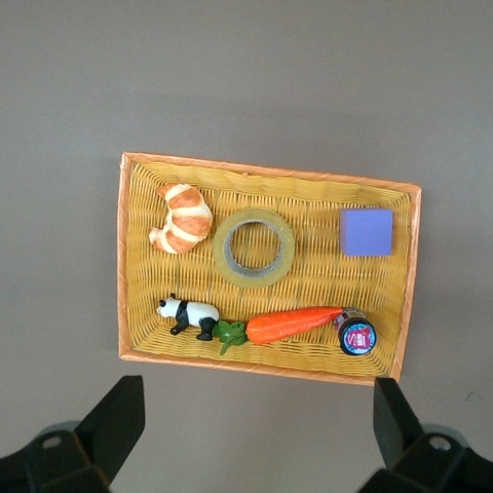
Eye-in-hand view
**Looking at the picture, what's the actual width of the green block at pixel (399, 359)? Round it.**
I can't tell, because I don't see any green block.

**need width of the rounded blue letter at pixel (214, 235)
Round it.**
I don't see the rounded blue letter anywhere in the frame.

